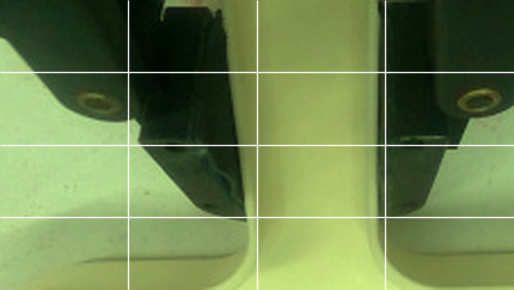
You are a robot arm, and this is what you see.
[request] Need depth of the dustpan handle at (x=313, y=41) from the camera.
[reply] Around 3.7 in.
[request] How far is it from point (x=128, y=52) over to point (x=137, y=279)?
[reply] I'd say 2.1 in.
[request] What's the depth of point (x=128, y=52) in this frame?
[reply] Maybe 2.6 in.
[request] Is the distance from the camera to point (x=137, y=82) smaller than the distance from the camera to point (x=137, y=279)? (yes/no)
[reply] Yes
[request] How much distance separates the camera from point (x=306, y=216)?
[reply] Roughly 4.0 in.
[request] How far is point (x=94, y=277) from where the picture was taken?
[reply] Depth: 4.2 in.
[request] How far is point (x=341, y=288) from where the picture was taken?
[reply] About 4.2 in from the camera.
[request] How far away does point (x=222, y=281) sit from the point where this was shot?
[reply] Looks like 3.8 in.
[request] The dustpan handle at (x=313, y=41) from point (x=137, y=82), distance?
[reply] About 1.5 in apart.
